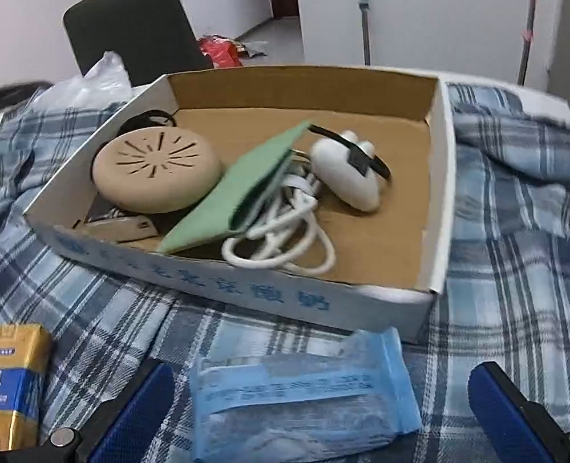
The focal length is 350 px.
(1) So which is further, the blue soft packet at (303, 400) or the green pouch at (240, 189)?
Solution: the green pouch
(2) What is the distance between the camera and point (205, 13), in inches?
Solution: ~98.9 inches
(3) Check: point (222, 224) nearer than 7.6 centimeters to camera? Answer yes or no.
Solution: no
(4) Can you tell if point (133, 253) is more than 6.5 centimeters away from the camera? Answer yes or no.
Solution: yes
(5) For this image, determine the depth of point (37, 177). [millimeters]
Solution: ~264 millimeters
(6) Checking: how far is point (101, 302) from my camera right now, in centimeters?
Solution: ~17.8 centimeters
